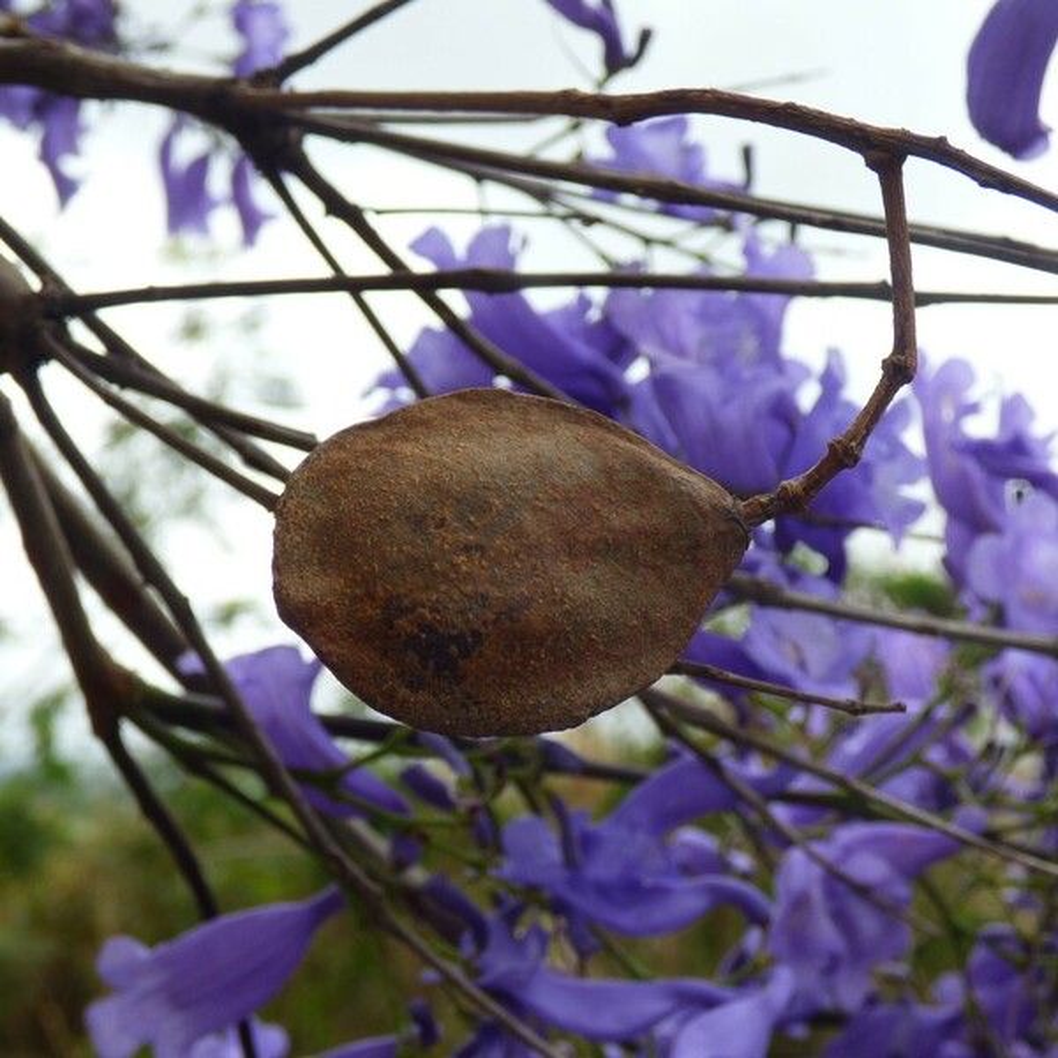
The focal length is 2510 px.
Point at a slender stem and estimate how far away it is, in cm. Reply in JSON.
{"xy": [889, 365], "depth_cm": 27.5}
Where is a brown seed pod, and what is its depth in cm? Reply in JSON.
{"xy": [499, 559], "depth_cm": 27.0}
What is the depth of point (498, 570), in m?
0.270
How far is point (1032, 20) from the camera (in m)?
0.328
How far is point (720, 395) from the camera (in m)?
0.412
